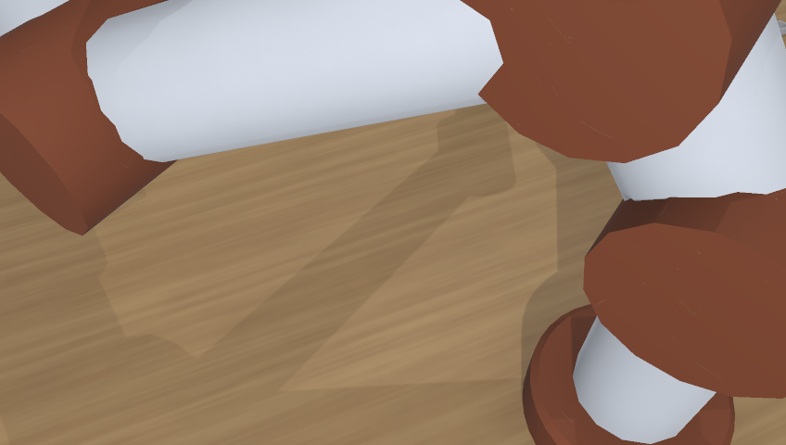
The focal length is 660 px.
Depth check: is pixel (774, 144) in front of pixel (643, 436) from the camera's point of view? yes
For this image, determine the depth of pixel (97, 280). 442 millimeters
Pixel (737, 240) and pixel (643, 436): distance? 172 millimeters
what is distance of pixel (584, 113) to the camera 199 millimeters
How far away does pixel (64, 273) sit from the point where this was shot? 445 millimeters
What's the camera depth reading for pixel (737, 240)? 197 millimeters
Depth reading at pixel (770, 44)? 196 millimeters
